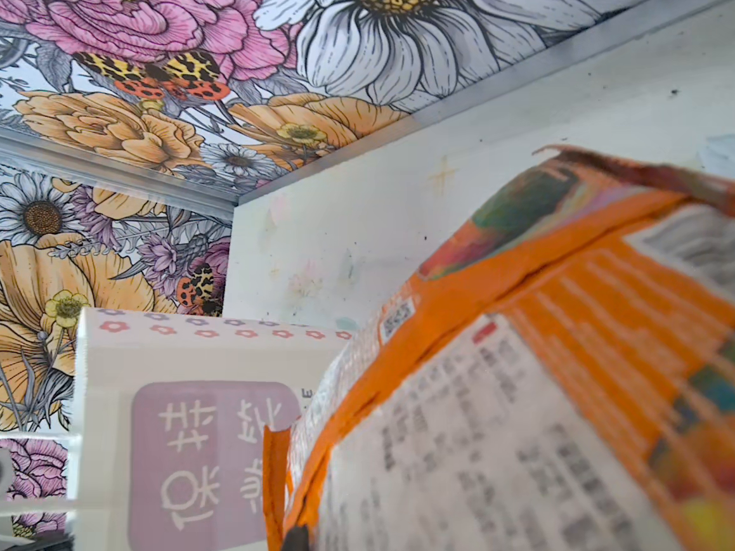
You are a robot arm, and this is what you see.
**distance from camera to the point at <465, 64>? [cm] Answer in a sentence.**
It's about 40cm away.

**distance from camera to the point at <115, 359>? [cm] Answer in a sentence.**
It's about 18cm away.

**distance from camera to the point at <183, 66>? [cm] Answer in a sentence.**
It's about 43cm away.

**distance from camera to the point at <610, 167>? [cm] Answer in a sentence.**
It's about 8cm away.

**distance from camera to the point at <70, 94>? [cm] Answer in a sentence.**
It's about 51cm away.

